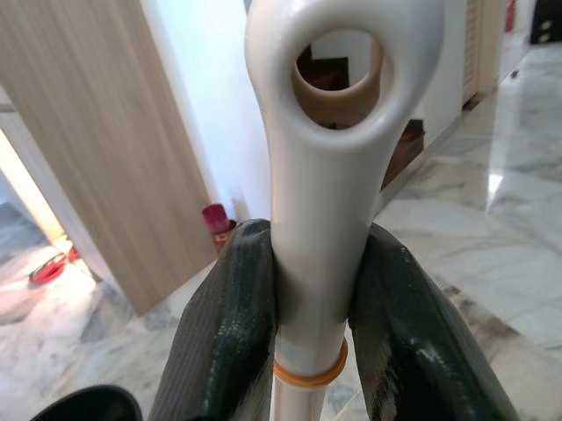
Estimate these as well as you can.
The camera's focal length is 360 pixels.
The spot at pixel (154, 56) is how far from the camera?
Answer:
Looks like 1079mm.
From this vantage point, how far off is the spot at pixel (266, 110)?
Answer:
Somewhere near 61mm.
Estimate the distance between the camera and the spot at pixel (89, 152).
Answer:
Looks like 997mm.
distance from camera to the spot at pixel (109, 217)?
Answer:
Maybe 1078mm.
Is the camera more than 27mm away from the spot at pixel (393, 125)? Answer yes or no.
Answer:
yes
